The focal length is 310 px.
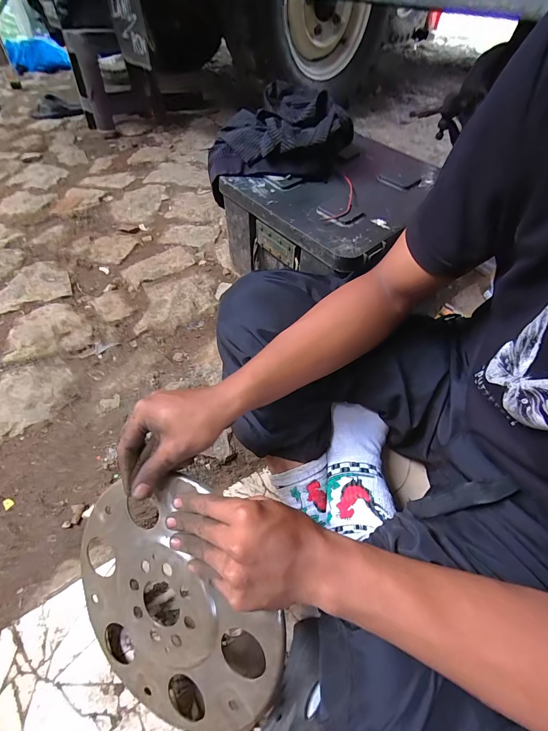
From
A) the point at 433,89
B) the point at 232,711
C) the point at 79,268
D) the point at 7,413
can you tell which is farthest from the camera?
the point at 433,89

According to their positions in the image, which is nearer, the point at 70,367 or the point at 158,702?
the point at 158,702

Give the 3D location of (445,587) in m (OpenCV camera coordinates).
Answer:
(0.136, 0.176, 0.249)

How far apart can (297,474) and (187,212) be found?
91.8 cm

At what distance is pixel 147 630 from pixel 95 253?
84.3 centimetres

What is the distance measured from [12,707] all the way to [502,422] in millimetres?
622

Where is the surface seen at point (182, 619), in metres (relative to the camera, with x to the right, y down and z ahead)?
(-0.093, 0.258, 0.319)

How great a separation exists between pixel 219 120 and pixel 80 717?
1951mm

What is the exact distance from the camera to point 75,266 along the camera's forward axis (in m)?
0.809

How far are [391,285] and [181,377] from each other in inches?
16.05

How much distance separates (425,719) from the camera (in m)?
0.229

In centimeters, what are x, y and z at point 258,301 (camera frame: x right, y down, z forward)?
(-2.1, -8.9, 43.7)

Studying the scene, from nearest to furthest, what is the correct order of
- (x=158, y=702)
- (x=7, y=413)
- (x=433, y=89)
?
1. (x=158, y=702)
2. (x=7, y=413)
3. (x=433, y=89)

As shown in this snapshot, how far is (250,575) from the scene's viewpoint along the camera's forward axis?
24.7cm

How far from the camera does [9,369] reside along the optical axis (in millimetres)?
600

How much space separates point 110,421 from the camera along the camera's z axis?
55.1 cm

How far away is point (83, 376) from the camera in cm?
61.2

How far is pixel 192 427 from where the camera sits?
0.308 metres

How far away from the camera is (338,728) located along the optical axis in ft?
0.828

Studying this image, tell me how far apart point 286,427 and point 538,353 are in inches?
10.75

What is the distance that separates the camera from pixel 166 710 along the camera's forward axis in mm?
335

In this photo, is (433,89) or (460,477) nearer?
(460,477)

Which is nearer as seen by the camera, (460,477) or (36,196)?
(460,477)
